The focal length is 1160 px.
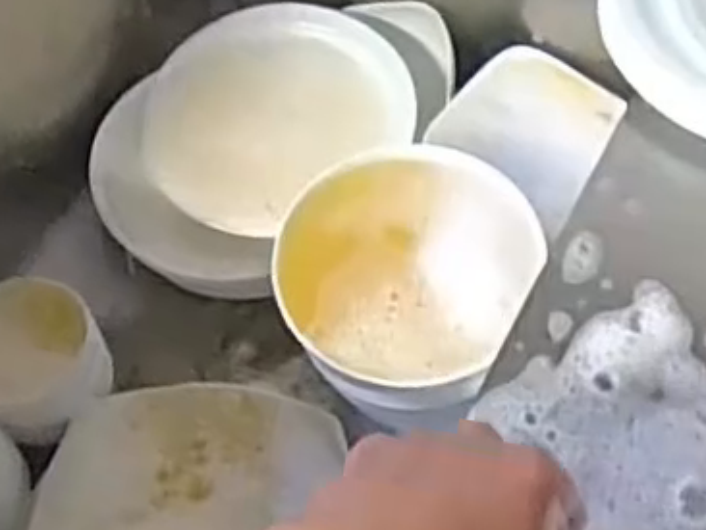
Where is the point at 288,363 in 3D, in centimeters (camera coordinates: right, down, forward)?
(-5.2, 7.9, 93.8)

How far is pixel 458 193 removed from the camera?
805 millimetres

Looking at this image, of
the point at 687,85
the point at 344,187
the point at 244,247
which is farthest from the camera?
the point at 244,247

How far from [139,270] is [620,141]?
1.495 feet

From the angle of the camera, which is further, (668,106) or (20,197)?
(20,197)

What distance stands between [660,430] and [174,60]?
0.592m

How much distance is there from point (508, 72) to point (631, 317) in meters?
0.413

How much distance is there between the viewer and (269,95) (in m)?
0.972

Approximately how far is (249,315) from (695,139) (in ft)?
1.396

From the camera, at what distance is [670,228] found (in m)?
0.603

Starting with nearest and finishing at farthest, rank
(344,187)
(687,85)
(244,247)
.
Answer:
(687,85) → (344,187) → (244,247)

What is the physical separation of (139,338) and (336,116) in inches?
9.86

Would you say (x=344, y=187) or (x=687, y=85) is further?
(x=344, y=187)

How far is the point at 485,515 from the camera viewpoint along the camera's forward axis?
1.317 feet

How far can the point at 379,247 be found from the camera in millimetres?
798

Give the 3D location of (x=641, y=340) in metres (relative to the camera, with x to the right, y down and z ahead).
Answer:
(0.140, 0.036, 0.569)

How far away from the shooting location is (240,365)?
3.114ft

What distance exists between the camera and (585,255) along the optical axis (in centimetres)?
59.5

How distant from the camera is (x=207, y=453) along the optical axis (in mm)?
837

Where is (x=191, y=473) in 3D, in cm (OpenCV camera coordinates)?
(-11.5, 14.8, 82.9)

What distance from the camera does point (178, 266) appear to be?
93.0 centimetres

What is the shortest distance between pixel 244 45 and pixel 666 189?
47.4 cm
